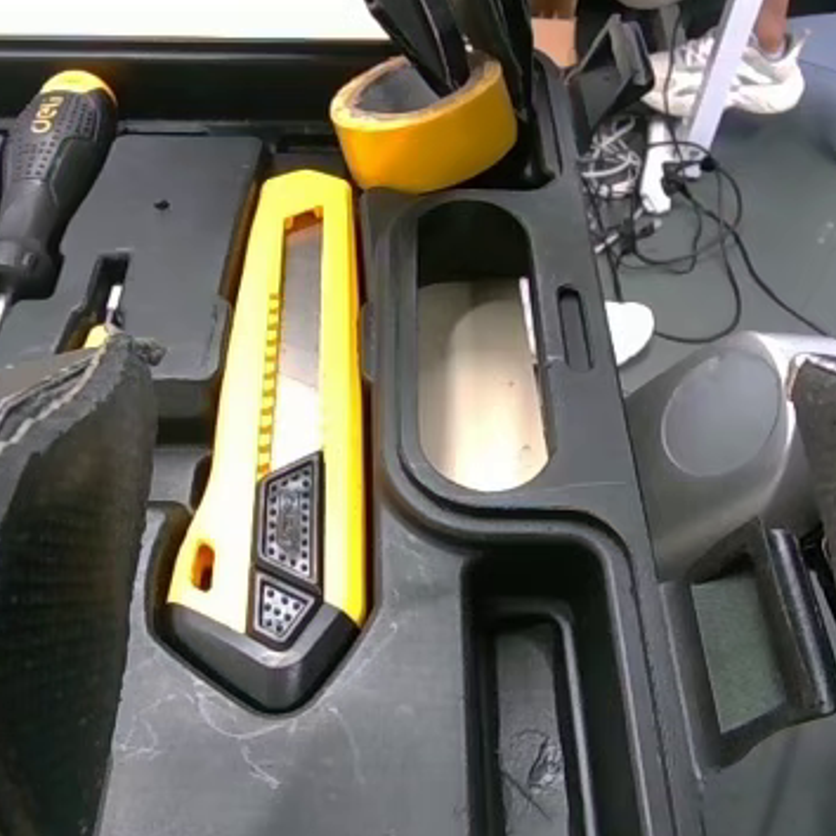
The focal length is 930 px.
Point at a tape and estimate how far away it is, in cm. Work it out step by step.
Location: (409, 138)
Edges: (344, 148), (507, 94)
Span in pixels = √((507 − 344)² + (148 − 94)²) = 172 px
Actual span ≈ 4.2 cm
Distance = focal length × actual span / span in pixels = 930 × 4.2 / 172 = 22.7 cm
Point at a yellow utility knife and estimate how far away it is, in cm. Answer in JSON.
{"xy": [268, 575], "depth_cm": 16.3}
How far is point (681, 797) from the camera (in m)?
0.136
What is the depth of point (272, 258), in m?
0.218
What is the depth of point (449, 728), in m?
0.148
